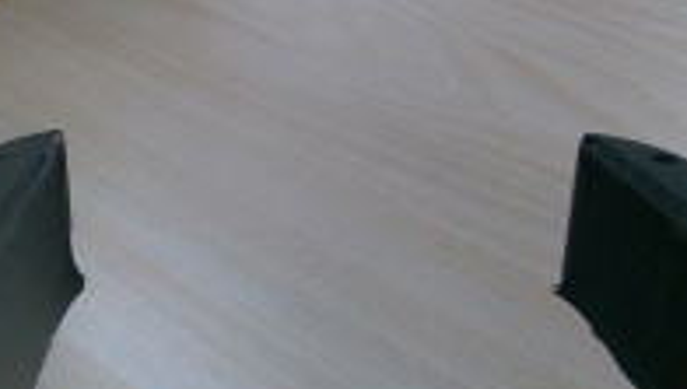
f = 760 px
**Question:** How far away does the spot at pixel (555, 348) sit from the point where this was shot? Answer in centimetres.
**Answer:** The camera is 19.0 centimetres from the spot at pixel (555, 348).

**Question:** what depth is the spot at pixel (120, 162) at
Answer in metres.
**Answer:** It's about 0.219 metres away.

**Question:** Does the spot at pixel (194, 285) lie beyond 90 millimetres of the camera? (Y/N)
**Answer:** Y

